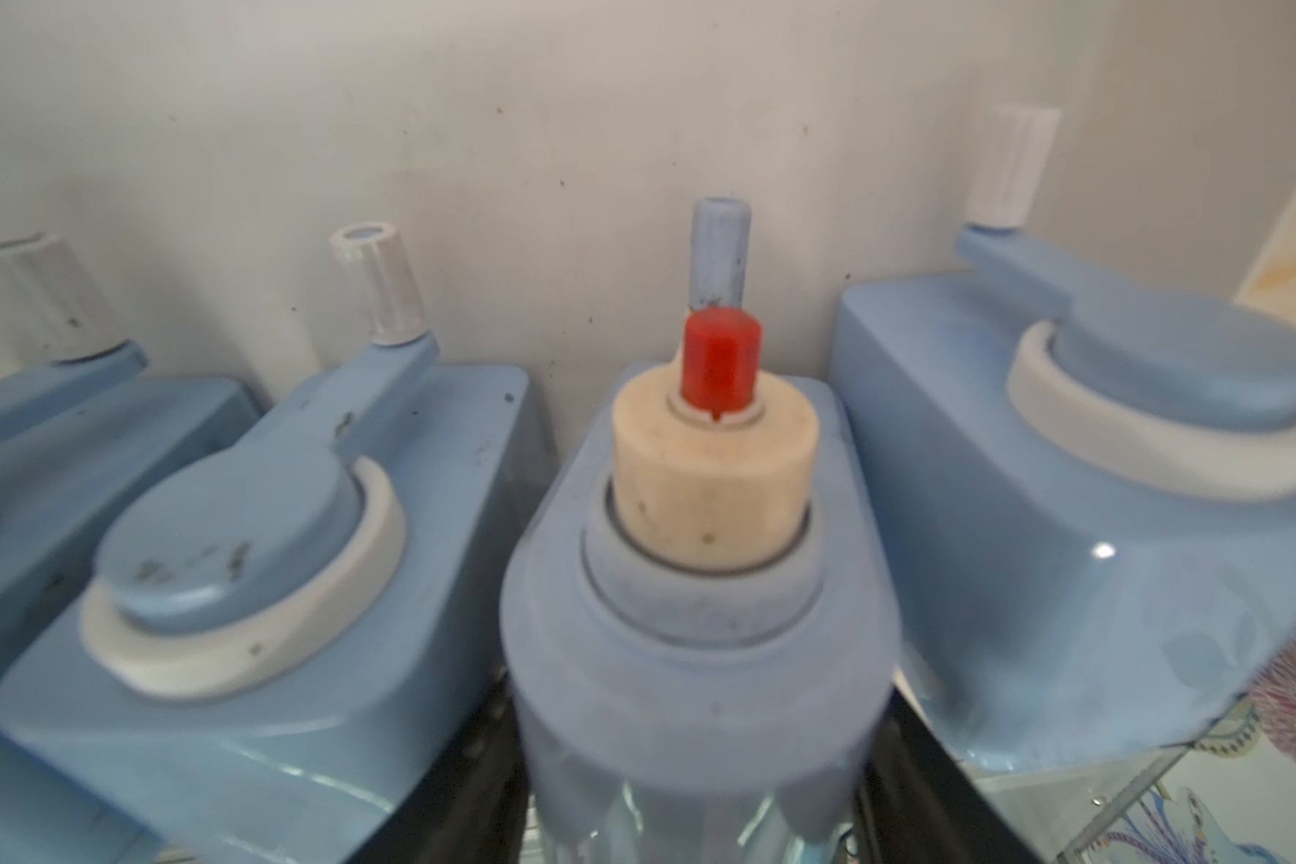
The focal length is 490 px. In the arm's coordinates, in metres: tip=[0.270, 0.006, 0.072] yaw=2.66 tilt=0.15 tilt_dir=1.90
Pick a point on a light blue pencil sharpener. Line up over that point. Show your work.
Light blue pencil sharpener: pixel (266, 667)
Where the gripper would land: (667, 471)
Gap right in the image ≈ -0.054 m
Gap up in the image ≈ 0.036 m (as if seen from straight overhead; perspective puts the point's pixel below the landing spot)
Image right, in the arm's axes = (cos(yaw), sin(yaw)) = (cos(2.66), sin(2.66)) = (-0.886, 0.463)
Image up, in the arm's axes = (-sin(yaw), cos(yaw)) = (-0.463, -0.886)
Move = gap right × image right + gap up × image up = -0.054 × (-0.886, 0.463) + 0.036 × (-0.463, -0.886) = (0.031, -0.057) m
Goal = tip + move = (0.270, 0.006) + (0.031, -0.057) = (0.301, -0.051) m
Distance to move = √(0.031² + (-0.057)²) = 0.065 m
Lined up before the move (within 0.02 m)? 0.065 ≥ 0.02, so no
